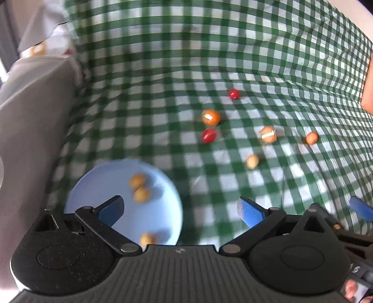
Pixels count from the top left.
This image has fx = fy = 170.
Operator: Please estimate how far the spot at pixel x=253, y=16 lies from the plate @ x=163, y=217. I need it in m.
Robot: About 0.601 metres, straight-line.
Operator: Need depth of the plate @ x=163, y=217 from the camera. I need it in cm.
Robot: 26.0 centimetres.
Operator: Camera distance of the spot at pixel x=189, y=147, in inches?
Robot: Depth: 13.7 inches.
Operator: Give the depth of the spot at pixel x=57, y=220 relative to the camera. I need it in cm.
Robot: Approximately 6.9 centimetres.
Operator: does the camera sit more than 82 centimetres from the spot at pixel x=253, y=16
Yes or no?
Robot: no
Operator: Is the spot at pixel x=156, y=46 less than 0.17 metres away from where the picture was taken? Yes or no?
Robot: no
